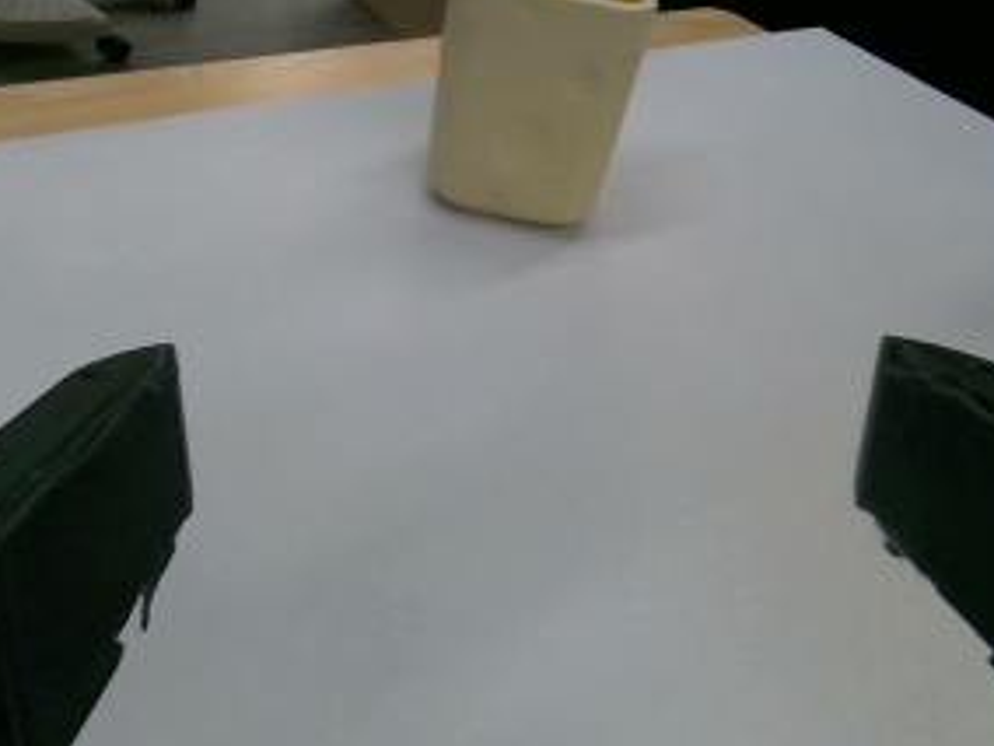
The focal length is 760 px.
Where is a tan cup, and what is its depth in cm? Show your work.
Position in the image: (540, 47)
Edge pixels: (442, 54), (627, 94)
Span in pixels = √((627 − 442)² + (94 − 54)²) = 189 px
Actual span ≈ 7.7 cm
Depth = focal length × actual span ÷ span in pixels = 760 × 7.7 ÷ 189 = 31.0 cm
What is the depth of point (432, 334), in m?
0.30
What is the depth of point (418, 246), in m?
0.34
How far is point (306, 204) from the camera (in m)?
0.35
